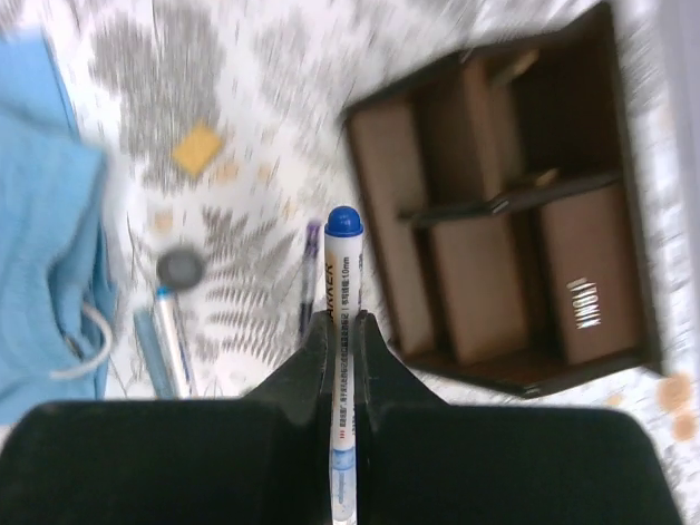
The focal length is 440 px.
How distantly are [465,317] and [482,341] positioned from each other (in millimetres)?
20

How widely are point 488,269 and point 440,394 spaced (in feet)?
0.492

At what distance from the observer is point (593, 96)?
225 mm

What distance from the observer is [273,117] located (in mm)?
328

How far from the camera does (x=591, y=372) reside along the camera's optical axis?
24.2 centimetres

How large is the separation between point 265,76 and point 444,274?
0.644 ft

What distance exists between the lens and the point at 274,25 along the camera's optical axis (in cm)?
32.2

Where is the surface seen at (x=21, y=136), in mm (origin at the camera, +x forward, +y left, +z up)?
(261, 197, 75)

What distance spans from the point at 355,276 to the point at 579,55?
0.187m

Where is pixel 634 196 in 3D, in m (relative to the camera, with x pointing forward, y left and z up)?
(0.222, -0.146, 0.034)

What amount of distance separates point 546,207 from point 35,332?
305 mm

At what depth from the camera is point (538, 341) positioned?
0.272 meters

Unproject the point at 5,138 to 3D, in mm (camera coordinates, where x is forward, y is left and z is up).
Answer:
(256, 203, 73)

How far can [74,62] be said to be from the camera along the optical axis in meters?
0.299

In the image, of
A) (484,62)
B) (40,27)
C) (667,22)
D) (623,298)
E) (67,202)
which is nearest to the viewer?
(484,62)

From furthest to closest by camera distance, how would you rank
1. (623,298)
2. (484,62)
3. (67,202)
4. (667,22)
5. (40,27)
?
(667,22) > (40,27) > (67,202) > (623,298) > (484,62)

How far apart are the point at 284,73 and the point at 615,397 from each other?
41.2cm

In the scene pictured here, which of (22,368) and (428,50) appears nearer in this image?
(22,368)

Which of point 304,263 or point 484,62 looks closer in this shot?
point 484,62

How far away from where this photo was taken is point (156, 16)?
12.07 inches

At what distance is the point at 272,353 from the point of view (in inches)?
13.53

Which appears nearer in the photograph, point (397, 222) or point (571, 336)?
point (571, 336)

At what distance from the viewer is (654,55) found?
389mm
